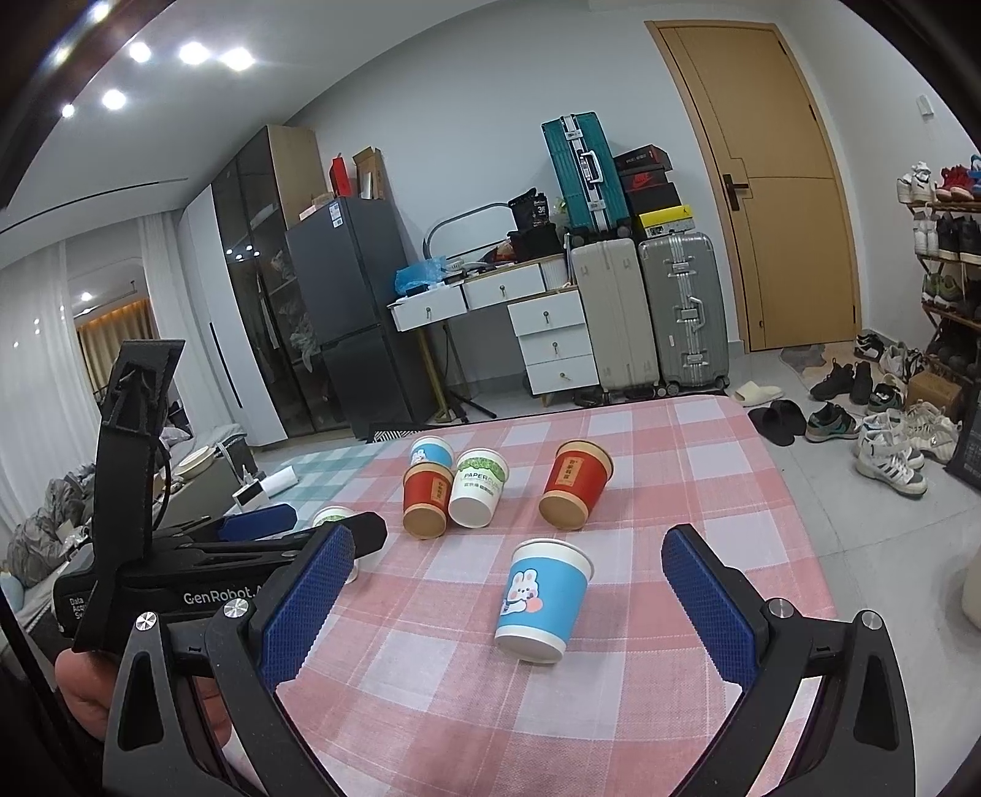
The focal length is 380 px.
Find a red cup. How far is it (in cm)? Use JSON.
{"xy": [580, 474], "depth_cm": 39.4}
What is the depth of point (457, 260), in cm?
211.1
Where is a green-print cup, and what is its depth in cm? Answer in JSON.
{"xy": [482, 469], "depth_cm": 46.1}
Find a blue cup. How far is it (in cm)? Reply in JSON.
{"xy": [550, 574], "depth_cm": 26.6}
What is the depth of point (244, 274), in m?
2.155
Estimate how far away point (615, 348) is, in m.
1.702
